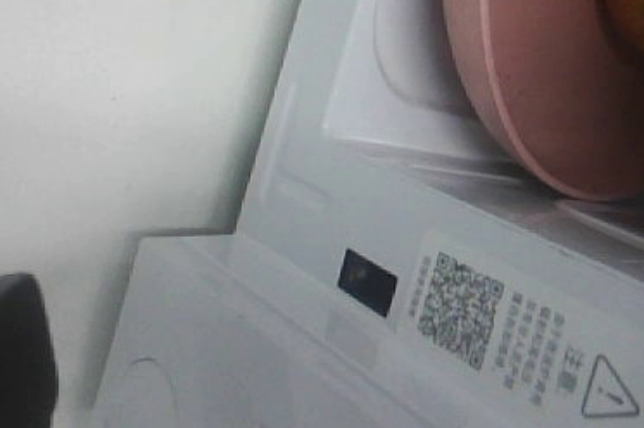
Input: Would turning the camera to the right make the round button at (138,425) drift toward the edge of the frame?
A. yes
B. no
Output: A
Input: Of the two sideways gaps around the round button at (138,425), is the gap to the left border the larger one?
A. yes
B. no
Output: B
